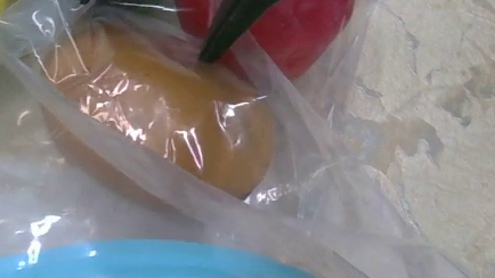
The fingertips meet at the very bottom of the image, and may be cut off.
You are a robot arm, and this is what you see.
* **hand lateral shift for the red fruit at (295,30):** 5 centimeters to the right
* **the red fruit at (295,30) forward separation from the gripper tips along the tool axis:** 8 centimeters
